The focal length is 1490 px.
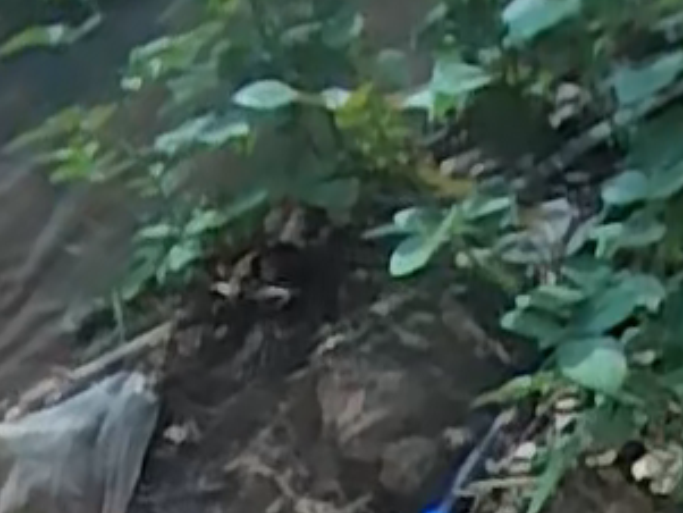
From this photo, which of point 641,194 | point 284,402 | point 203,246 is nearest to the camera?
point 641,194

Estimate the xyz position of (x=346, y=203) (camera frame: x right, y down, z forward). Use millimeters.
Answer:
(3, -35, 985)

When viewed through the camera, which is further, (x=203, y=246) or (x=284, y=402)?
(x=203, y=246)

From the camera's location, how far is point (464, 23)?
1.134 metres

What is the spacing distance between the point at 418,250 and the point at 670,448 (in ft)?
0.880

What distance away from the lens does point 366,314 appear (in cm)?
90.7

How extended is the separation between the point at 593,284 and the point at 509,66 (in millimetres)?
566

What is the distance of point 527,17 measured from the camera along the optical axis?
730 mm

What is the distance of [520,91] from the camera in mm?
1210

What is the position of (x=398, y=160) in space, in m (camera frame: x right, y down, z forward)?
(0.042, -0.071, 1.087)

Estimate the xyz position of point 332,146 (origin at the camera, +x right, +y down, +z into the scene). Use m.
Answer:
(-0.007, -0.083, 1.118)

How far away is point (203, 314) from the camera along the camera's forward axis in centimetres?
94.7

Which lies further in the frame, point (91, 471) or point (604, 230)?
point (91, 471)

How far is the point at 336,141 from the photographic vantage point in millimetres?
1118

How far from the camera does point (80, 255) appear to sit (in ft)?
5.019

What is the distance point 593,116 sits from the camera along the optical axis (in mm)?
1180

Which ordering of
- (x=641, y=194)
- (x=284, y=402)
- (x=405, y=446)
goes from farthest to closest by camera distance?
(x=284, y=402) > (x=405, y=446) > (x=641, y=194)

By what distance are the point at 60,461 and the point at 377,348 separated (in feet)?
0.716

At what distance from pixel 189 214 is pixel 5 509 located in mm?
229

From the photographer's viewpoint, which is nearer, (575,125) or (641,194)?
(641,194)

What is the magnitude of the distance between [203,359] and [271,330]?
52 millimetres

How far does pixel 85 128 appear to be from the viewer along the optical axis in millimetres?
1019

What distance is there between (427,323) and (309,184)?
0.153 meters
